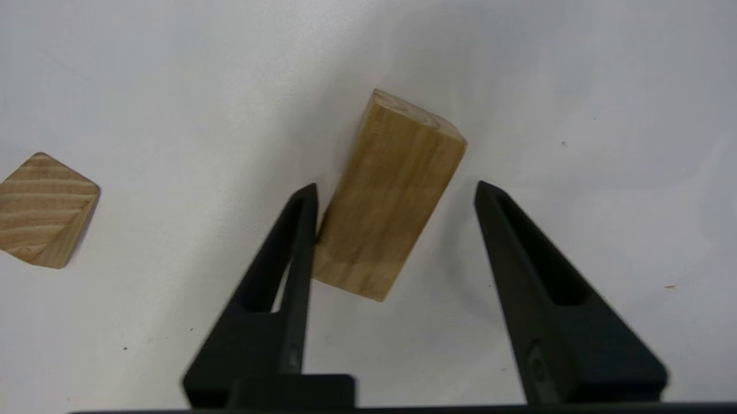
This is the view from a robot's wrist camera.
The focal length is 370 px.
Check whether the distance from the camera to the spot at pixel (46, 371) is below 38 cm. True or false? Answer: true
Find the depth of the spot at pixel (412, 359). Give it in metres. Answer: 0.175 m
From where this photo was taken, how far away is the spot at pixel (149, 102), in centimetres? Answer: 12.8 cm
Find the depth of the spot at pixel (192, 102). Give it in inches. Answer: 5.0 in
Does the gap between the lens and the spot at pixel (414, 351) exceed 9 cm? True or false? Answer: true
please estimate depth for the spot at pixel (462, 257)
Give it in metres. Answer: 0.151 m
